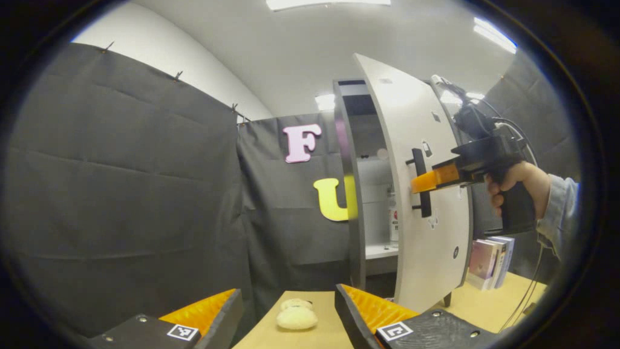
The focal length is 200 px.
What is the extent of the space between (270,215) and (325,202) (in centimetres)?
36.9

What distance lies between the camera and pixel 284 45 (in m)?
2.016

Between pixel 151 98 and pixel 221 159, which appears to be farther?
pixel 221 159

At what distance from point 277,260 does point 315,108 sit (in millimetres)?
3452

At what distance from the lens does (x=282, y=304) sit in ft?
1.891

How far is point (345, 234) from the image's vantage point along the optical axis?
111.3 centimetres

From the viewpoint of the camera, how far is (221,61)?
2102 millimetres

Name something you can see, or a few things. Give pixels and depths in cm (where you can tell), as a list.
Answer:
- white cabinet door (426, 210)
- bottle (392, 221): 56.4 cm

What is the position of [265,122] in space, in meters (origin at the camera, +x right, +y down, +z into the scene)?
(-0.367, -0.503, 1.546)

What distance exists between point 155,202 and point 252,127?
1.077 m

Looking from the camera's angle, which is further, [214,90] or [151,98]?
[214,90]

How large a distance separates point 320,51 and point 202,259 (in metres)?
2.898

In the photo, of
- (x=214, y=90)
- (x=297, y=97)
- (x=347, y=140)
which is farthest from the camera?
(x=297, y=97)

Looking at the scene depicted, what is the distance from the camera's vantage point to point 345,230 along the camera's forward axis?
1.126 m

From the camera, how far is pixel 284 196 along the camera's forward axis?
4.130 feet

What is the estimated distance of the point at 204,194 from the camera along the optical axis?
93.7cm

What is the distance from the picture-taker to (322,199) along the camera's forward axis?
125.1 centimetres

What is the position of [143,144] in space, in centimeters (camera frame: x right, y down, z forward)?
(-73.7, -17.2, 61.9)
